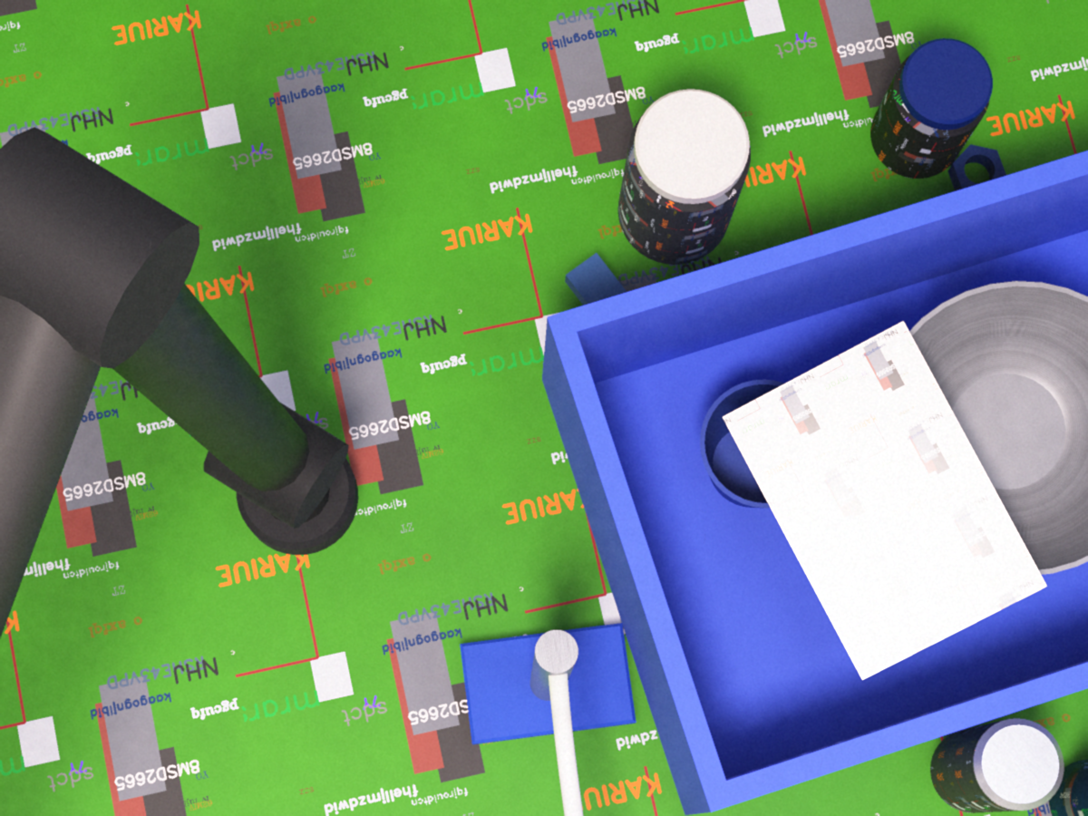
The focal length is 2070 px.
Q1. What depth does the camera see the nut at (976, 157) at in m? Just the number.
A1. 1.41

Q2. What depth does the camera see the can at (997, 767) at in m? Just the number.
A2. 1.20

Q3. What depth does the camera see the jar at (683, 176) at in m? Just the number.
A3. 1.26

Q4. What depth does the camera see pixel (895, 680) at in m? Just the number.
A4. 1.34

